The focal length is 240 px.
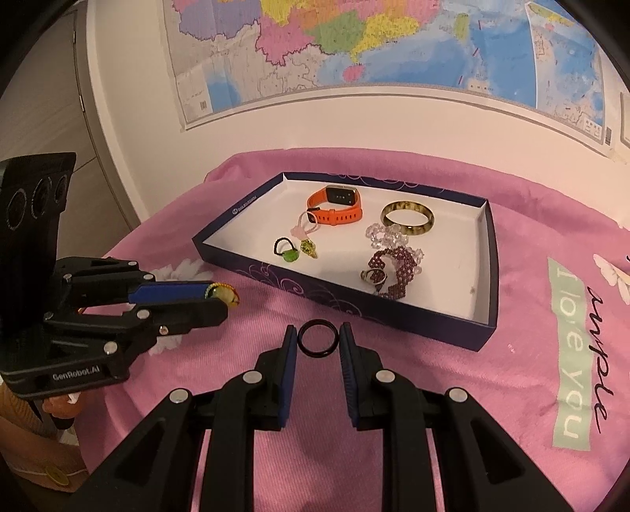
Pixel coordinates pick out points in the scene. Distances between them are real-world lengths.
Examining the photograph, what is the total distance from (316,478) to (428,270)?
18.7 cm

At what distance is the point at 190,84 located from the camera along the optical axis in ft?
1.338

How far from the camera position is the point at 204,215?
364 mm

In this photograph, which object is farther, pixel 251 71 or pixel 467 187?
pixel 251 71

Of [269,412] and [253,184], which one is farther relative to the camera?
[253,184]

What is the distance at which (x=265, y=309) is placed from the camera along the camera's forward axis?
7.94 inches

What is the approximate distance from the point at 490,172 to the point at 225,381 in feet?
1.324

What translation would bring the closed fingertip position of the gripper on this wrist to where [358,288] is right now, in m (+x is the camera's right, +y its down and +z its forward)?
(0.034, -0.023, 0.072)

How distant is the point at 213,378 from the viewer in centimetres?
15.8

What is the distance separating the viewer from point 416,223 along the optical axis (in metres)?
0.255

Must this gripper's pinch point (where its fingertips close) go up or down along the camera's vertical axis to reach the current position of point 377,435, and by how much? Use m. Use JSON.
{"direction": "down", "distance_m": 0.059}

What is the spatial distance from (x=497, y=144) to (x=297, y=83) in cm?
33.9

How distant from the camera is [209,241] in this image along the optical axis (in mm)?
268

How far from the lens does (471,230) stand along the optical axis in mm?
234

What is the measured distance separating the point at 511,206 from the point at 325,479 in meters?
0.384

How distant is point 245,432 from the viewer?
0.054 meters

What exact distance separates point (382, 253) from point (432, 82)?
0.268 m

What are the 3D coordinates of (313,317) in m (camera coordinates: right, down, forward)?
(-0.002, 0.035, 0.189)

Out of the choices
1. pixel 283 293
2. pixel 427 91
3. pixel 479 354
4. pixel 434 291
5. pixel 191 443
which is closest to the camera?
pixel 191 443

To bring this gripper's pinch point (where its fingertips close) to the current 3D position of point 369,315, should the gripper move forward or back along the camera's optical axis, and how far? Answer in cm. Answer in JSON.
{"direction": "forward", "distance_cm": 4.2}

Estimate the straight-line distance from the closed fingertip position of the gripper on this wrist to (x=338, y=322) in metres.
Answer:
0.054

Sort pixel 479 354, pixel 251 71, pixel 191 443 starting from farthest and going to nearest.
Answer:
pixel 251 71, pixel 479 354, pixel 191 443

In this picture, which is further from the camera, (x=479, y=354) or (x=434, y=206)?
(x=434, y=206)

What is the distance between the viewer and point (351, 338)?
4.13 inches

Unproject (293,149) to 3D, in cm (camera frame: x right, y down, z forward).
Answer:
(-4.2, -23.2, 41.4)

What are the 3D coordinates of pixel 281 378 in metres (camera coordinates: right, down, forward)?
(-0.012, 0.038, 0.080)

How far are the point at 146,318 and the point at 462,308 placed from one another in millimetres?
214
